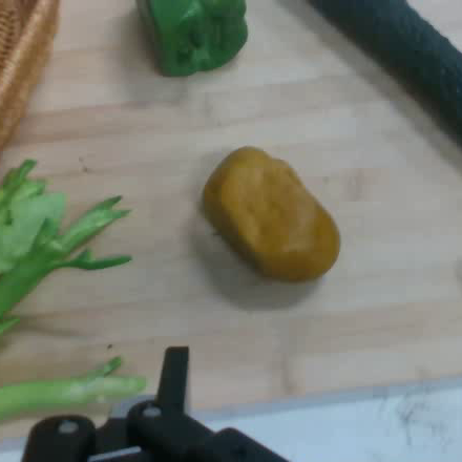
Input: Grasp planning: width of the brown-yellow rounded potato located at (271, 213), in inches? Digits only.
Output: 2.2
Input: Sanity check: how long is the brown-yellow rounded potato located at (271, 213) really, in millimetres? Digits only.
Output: 90
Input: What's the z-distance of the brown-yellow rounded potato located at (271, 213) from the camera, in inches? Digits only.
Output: 14.4
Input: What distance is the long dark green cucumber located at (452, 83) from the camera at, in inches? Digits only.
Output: 16.4
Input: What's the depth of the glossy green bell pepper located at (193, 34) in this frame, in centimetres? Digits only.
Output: 40.8
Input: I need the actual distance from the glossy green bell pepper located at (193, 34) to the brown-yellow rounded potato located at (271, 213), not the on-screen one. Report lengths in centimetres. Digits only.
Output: 13.3
